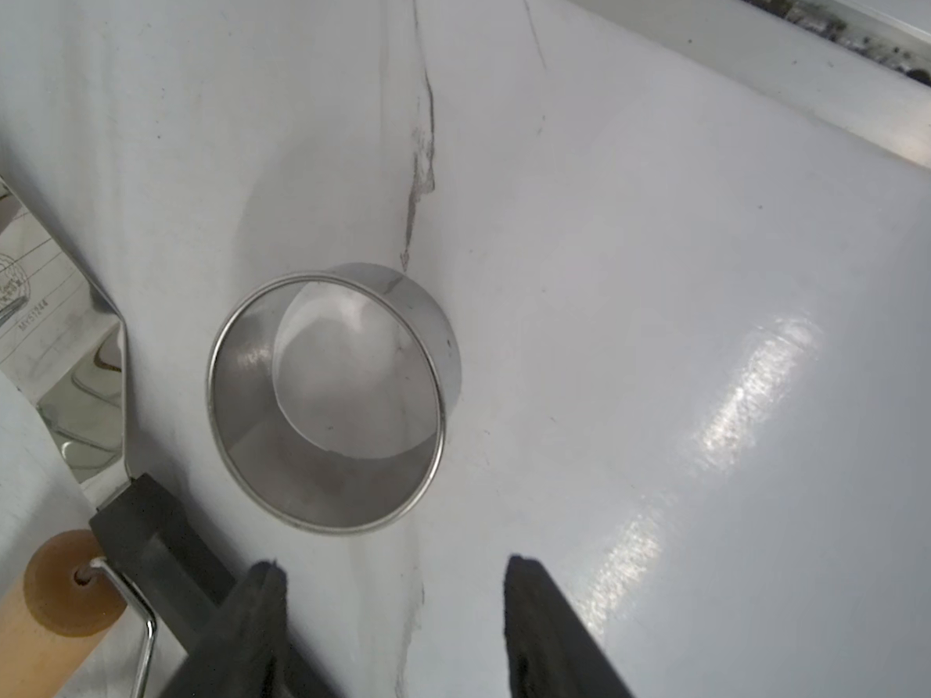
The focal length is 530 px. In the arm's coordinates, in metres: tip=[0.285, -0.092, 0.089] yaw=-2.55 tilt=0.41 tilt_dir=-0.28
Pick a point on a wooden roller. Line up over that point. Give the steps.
Wooden roller: at (58, 610)
Spot straight below the gripper: (466, 422)
Error right in the picture ≈ -0.138 m
Error up in the picture ≈ -0.070 m
Picture right, in the arm's axes = (cos(yaw), sin(yaw)) = (cos(-2.55), sin(-2.55)) = (-0.830, -0.558)
Picture up, in the arm's axes = (-sin(yaw), cos(yaw)) = (0.558, -0.830)
Move = error right × picture right + error up × picture up = -0.138 × (-0.830, -0.558) + (-0.070) × (0.558, -0.830) = (0.075, 0.135) m
Target = tip + move = (0.285, -0.092) + (0.075, 0.135) = (0.360, 0.043) m
Length of the move = √(0.075² + 0.135²) = 0.154 m
Lined up before moving (within 0.02 m)? 0.154 ≥ 0.02, so no
